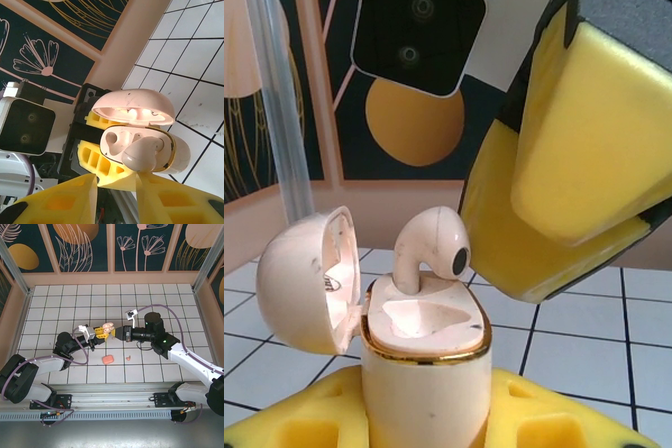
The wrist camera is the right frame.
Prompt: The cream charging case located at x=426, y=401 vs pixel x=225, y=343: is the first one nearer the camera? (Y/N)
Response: Y

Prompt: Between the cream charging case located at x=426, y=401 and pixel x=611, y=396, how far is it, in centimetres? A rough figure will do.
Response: about 40 cm

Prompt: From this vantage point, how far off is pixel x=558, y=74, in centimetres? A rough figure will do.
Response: about 9 cm

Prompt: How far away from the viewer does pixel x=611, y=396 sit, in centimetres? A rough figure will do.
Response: about 41 cm

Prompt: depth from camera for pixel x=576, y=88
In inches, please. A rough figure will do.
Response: about 3 in

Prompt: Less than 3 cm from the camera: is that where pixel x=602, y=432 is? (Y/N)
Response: N

